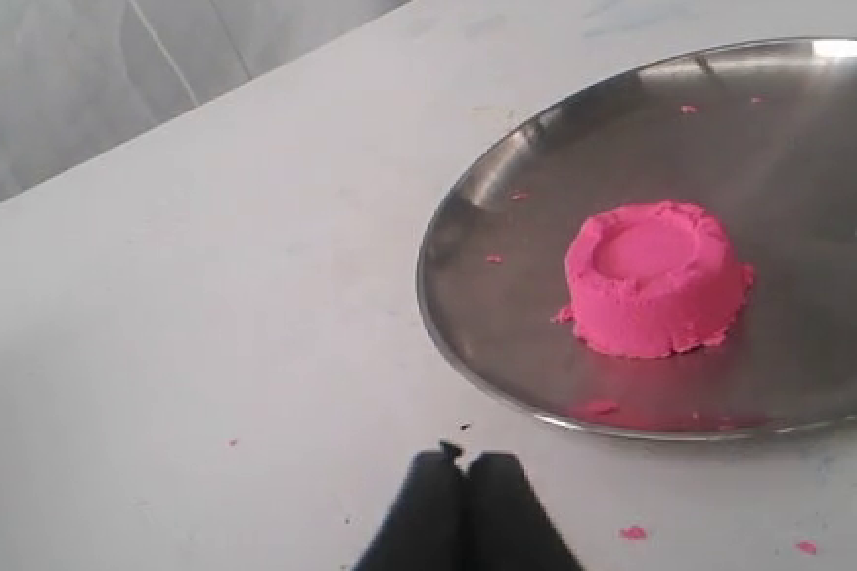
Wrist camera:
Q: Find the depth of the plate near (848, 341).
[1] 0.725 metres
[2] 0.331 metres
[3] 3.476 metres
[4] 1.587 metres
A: 2
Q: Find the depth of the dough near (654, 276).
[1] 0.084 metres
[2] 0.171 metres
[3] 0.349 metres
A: 3
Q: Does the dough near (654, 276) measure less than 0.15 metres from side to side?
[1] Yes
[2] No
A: 1
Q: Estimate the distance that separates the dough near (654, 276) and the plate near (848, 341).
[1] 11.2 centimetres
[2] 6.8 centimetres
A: 2
